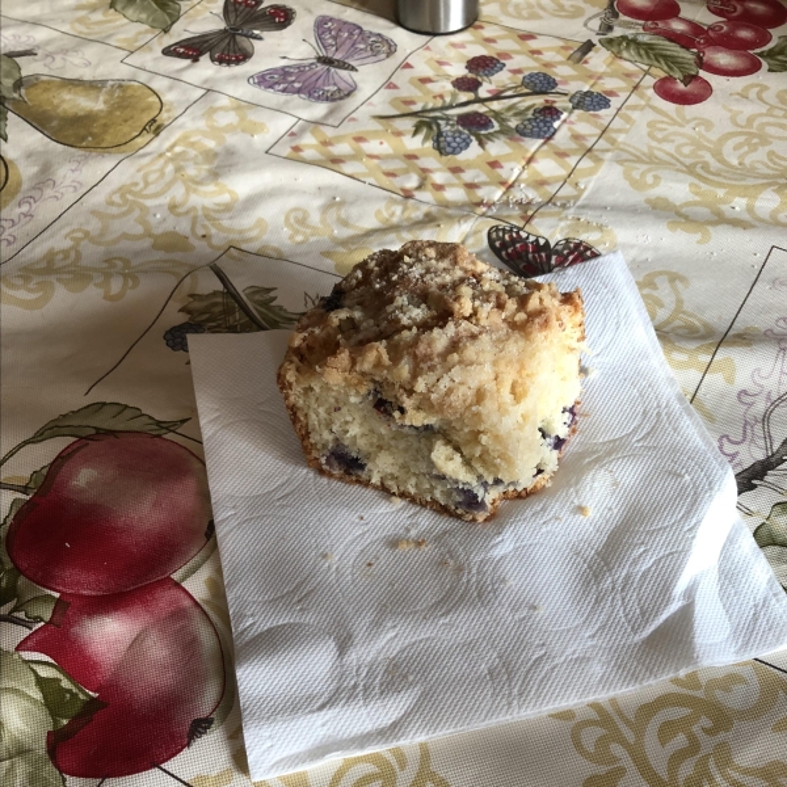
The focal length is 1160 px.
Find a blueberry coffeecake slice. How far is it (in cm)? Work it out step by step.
Location: (436, 378)
Edge pixels: (278, 373), (577, 386)
Span in pixels = √((577 - 278)² + (386 - 373)²) = 299 px
Real span ≈ 8.5 cm
Depth = focal length × real span / span in pixels = 1160 × 8.5 / 299 = 33.0 cm
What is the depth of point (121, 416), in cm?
37.4
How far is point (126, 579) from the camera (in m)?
0.337
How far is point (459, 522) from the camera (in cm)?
33.6
